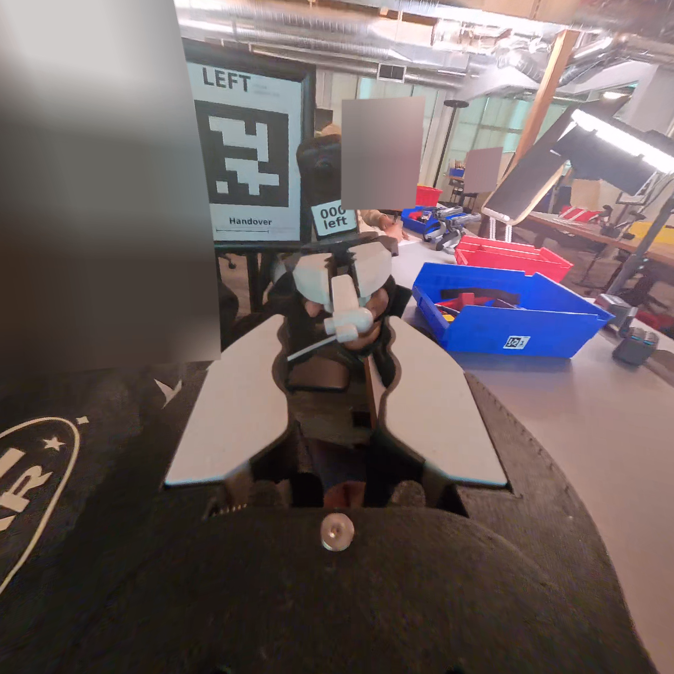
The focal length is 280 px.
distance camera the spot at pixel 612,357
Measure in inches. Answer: ~22.8 in.
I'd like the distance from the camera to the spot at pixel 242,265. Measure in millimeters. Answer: ~2793 mm.
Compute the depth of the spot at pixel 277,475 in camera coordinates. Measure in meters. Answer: ~0.074 m.
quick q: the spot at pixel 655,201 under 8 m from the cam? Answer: Yes.
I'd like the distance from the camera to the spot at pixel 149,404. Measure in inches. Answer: ~10.3 in.
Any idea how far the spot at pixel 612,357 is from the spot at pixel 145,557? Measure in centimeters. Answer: ~79.9 cm.
